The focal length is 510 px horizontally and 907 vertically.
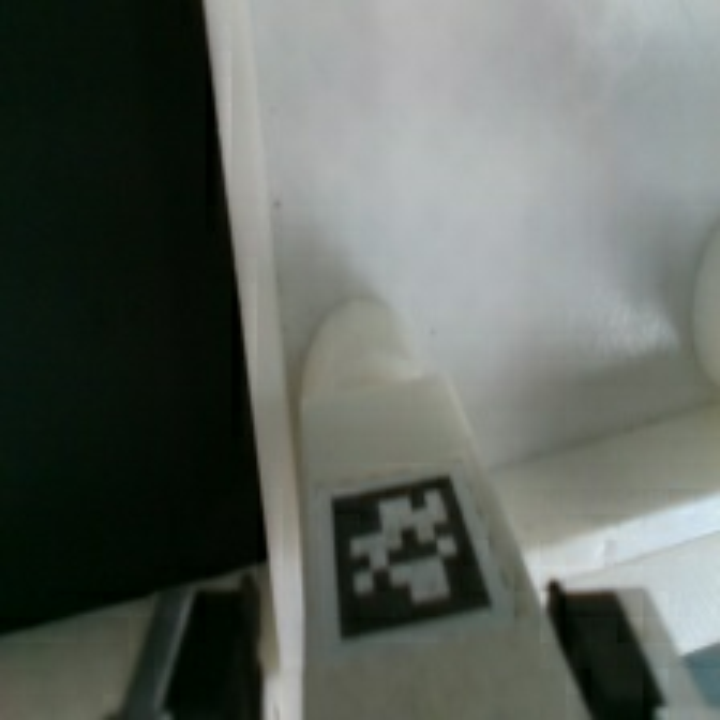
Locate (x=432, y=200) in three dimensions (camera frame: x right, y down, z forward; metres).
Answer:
(0.018, -0.024, 0.139)

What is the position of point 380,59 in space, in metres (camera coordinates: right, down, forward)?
(0.004, -0.043, 0.131)

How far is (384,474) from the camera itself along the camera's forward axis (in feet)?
0.302

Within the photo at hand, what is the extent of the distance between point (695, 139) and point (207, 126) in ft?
0.445

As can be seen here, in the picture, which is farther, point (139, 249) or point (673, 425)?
point (673, 425)

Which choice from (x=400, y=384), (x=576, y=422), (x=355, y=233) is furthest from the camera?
(x=576, y=422)

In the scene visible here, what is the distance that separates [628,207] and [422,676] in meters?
0.116

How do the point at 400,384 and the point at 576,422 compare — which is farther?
the point at 576,422

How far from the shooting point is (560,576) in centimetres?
13.6

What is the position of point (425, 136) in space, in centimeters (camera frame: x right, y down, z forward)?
(1.6, -3.3, 13.6)

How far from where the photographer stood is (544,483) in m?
0.150

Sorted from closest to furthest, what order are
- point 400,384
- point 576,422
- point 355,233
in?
point 400,384
point 355,233
point 576,422

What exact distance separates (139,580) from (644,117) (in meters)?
0.162

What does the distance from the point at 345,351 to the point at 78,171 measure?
70mm

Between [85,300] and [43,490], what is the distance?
3.4 centimetres

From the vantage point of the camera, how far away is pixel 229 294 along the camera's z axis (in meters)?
0.137

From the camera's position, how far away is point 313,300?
0.140 metres

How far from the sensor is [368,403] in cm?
10.6

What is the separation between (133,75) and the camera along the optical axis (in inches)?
4.86

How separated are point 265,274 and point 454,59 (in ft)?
0.192

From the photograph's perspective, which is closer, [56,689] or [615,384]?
[56,689]

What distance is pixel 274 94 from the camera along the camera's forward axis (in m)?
0.129

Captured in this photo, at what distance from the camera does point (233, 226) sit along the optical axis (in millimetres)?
112
